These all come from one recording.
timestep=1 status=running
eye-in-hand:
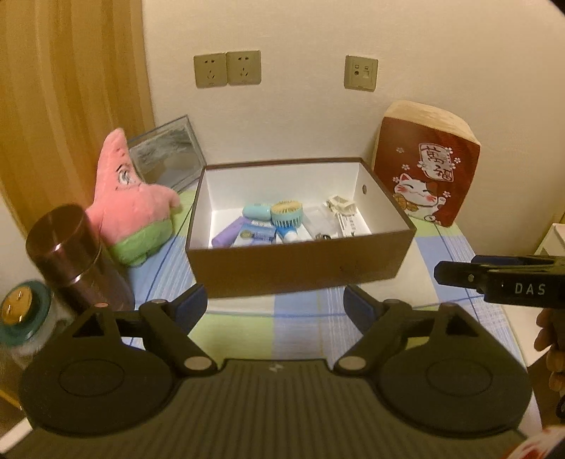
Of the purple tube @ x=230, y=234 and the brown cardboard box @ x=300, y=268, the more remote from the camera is the purple tube.
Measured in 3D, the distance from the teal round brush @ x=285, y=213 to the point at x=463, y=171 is 394 millimeters.
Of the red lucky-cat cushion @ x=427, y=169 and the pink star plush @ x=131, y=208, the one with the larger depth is the red lucky-cat cushion.
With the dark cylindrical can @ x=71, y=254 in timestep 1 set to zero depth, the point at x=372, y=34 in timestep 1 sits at 244 millimeters.
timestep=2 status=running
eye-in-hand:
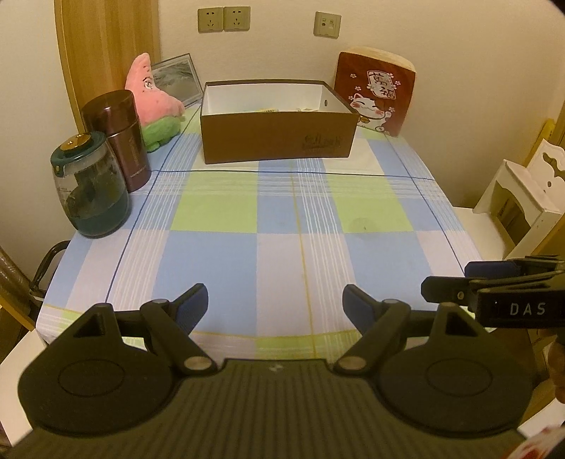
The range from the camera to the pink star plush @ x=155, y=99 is 518 millimeters.
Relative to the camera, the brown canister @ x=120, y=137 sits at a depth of 402 millimeters.
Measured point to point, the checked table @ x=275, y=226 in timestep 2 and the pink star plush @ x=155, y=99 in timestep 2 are 412 millimeters apart.
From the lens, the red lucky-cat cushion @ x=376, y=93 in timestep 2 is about 654 millimeters away.
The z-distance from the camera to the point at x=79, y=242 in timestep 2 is 381 millimeters.
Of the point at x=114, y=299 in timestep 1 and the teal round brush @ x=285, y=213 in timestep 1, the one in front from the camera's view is the point at x=114, y=299 in timestep 1.
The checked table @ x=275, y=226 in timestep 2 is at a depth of 445 millimeters.
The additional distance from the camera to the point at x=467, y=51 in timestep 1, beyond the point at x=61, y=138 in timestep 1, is 164 millimeters.
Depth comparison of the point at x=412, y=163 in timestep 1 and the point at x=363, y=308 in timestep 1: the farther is the point at x=412, y=163 in timestep 1.
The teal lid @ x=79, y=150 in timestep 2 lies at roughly 303 millimeters from the camera.
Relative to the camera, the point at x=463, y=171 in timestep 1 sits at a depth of 447 millimeters.
